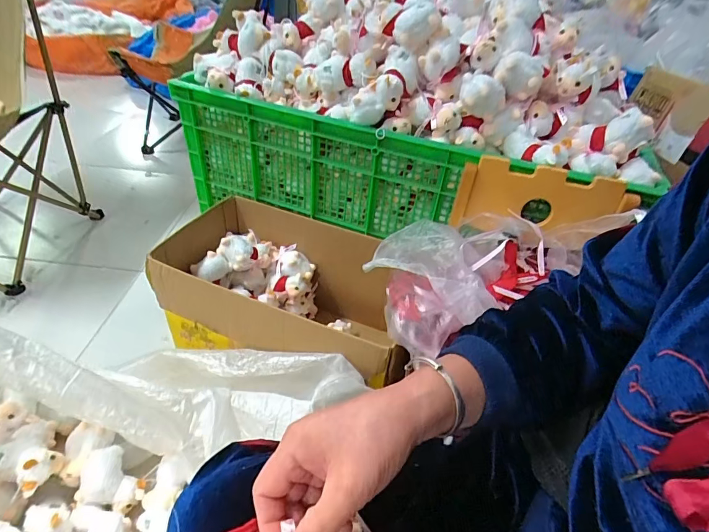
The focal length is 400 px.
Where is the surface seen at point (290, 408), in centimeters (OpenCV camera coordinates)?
(-9.5, 21.2, 59.0)

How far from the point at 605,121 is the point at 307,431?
0.78 meters

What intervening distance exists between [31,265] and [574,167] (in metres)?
1.38

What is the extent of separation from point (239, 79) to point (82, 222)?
766 millimetres

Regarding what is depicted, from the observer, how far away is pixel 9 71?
3.548 feet

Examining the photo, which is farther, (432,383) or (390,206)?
(390,206)

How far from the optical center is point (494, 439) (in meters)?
0.36

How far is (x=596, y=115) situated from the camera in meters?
0.73

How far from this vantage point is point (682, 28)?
118.0cm

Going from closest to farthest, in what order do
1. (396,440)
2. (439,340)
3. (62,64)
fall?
(396,440)
(439,340)
(62,64)

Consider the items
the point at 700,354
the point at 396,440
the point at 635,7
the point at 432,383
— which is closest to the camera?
the point at 700,354

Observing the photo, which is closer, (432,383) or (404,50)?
(432,383)

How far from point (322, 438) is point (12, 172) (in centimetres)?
138.9

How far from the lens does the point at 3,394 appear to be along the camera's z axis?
2.345ft

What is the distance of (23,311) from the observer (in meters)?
0.99

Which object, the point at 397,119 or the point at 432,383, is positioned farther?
the point at 397,119

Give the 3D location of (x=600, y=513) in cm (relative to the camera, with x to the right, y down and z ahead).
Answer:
(16.2, 16.3, 26.2)

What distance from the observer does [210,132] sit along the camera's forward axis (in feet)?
2.96

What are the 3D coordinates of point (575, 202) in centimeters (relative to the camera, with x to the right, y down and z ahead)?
(36.8, -10.6, 66.1)

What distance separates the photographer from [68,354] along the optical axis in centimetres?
100.5

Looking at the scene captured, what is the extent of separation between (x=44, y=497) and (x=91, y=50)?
7.085ft

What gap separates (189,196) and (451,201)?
1159mm

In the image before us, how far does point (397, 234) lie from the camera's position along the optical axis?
0.69 meters
